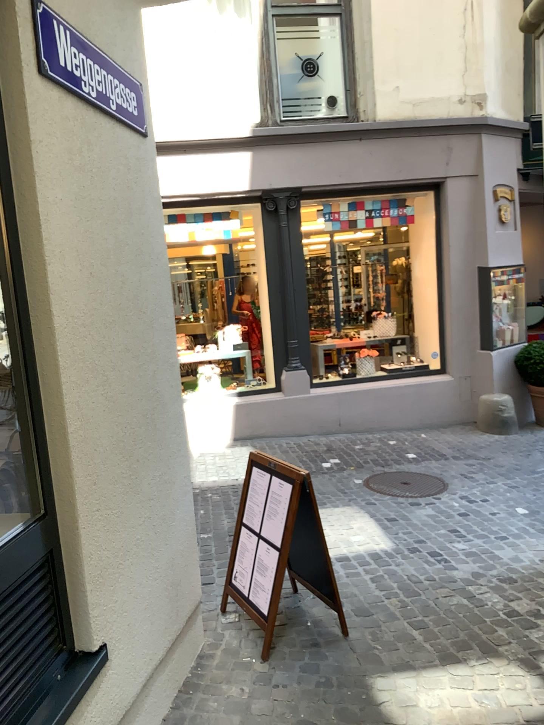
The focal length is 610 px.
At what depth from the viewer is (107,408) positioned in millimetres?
2010

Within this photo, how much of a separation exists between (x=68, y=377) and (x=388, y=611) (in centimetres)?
217

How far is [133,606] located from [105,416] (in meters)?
0.68

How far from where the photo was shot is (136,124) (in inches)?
93.7

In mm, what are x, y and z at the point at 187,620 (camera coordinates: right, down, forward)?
(-393, 1188, 2777)

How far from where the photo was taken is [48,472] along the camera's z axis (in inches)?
69.2

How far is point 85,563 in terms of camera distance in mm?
1793

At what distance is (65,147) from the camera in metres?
1.82

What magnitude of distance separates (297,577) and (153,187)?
6.21 feet

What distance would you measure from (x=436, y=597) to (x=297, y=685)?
1.04m

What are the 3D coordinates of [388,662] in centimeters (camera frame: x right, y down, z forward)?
(50, 132, 266)

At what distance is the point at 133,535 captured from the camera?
2.13 m

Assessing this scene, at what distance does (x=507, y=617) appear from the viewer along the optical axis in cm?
298

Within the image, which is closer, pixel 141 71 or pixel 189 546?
pixel 141 71

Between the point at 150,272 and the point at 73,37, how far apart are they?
865 millimetres

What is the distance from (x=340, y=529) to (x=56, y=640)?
2744 mm

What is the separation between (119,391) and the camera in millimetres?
2109

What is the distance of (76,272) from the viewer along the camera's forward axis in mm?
1842

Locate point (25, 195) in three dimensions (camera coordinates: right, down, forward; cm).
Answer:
(-67, -45, 164)
